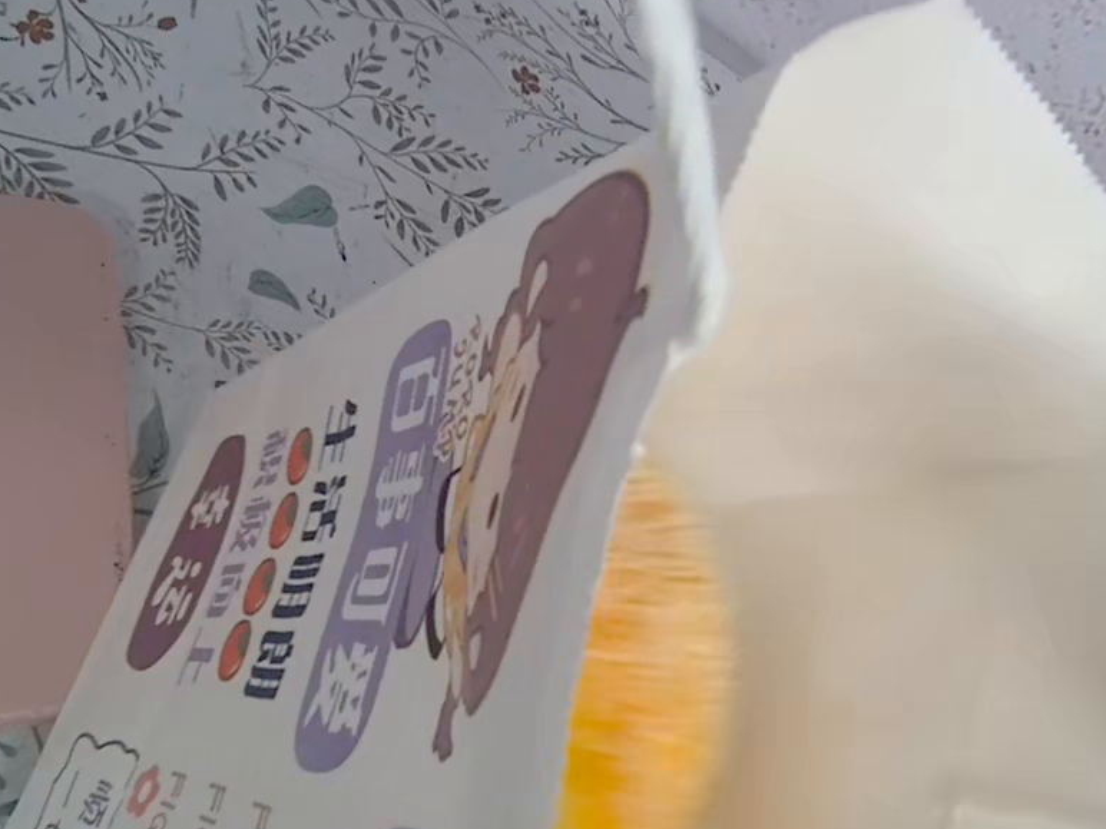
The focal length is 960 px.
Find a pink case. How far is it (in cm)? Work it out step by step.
Position in the image: (3, 282)
Opposite edges: (7, 197), (15, 724)
Apparent span = √((15 - 7)² + (724 - 197)²) = 527 px
Actual span ≈ 16.1 cm
Distance = focal length × actual span / apparent span = 960 × 16.1 / 527 = 29.3 cm
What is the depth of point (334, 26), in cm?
43.5
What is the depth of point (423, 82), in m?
0.45
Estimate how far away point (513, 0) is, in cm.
48.7
